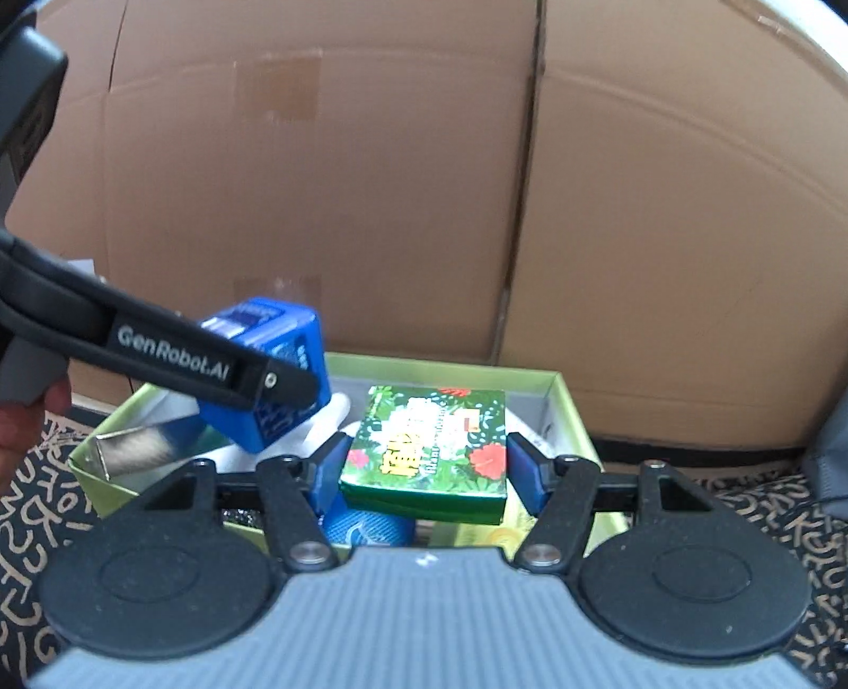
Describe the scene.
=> A gripper in the foreground holds a green flowered box in front of an open, green-rimmed container of assorted items. Another arm labelled GenRobot.AI reaches in from the left beside a blue box. Brown cardboard stands behind, and a black patterned cloth covers the surface.
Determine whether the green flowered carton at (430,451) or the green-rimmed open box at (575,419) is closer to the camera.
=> The green flowered carton
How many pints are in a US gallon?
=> There are eight pints in a US gallon.
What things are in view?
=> Grippers, small boxes, an open bin, cardboard, patterned cloth
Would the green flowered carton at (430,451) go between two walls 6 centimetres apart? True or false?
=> True
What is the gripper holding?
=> A green box with flowers on it
